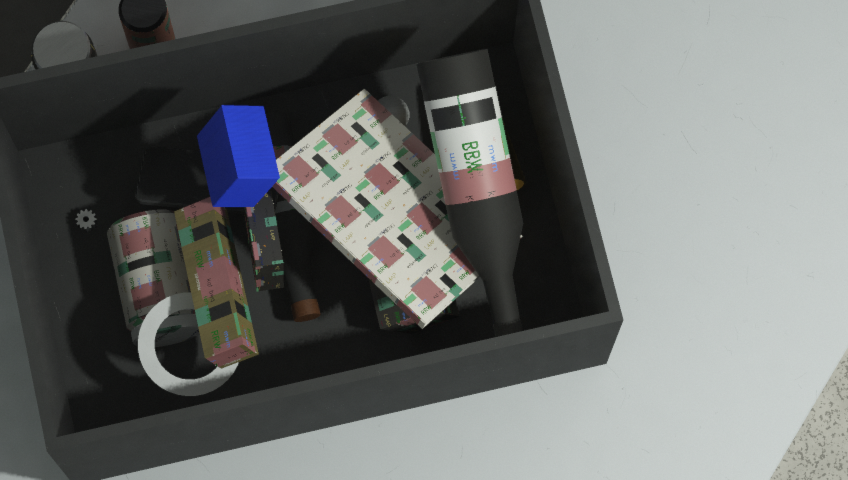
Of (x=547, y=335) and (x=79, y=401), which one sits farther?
(x=79, y=401)

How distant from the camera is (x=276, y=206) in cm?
274.7

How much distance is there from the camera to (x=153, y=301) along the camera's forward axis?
2.692 meters

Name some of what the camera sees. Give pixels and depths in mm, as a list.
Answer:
- jar (151, 273): 2700 mm

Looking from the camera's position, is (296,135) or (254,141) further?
(296,135)

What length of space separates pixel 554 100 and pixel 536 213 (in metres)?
0.226

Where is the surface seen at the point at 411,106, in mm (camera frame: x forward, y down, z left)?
(2839, -152, 14)

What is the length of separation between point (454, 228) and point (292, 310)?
24.1 cm

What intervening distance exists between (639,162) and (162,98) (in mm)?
541

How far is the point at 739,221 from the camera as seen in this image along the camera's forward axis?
2.812 meters

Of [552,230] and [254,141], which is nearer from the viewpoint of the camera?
[254,141]

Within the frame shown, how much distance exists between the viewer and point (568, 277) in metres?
2.791

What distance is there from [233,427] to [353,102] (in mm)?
374

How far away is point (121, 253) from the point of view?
8.916 ft

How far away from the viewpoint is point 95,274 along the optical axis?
2787 millimetres

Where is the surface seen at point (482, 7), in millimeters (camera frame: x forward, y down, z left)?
(2721, -253, -64)

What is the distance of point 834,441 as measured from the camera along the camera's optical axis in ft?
11.931

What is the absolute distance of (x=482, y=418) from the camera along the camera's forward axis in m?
2.752
